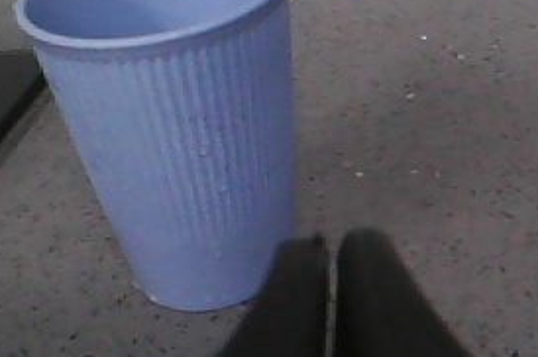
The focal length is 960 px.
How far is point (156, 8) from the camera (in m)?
0.331
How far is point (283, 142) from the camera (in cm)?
30.2
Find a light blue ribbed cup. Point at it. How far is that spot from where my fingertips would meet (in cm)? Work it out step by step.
Where the fingertips would meet: pixel (344, 305), depth ≈ 11.7 cm
Light blue ribbed cup: pixel (163, 46), depth ≈ 25.4 cm
Ahead = object depth − fingertip depth = 25.4 − 11.7 = 13.7 cm
Right of the fingertips ≈ -4.7 cm
Down from the fingertips ≈ -3.1 cm
Total distance = √(ahead² + right² + down²) = √(13.7² + (-4.7)² + (-3.1)²) = 14.8 cm
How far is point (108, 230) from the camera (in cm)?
36.3
